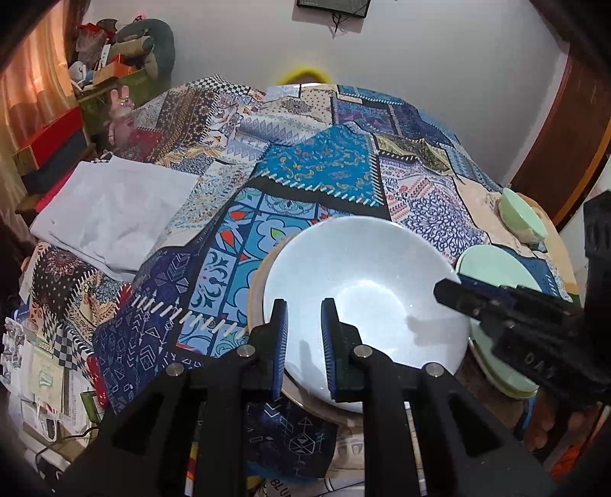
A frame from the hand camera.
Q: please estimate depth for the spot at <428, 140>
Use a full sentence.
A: The spot at <428, 140> is at a depth of 54.2 cm.
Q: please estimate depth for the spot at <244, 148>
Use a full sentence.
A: From the lens, the spot at <244, 148> is about 46.2 cm away.
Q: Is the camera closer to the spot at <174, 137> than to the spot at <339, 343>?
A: No
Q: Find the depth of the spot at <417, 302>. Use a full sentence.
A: Relative to the camera, the spot at <417, 302> sits at a depth of 17.0 cm.
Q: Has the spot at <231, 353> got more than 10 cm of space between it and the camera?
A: No
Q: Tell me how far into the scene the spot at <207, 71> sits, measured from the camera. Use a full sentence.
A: The camera is separated from the spot at <207, 71> by 107.6 cm.
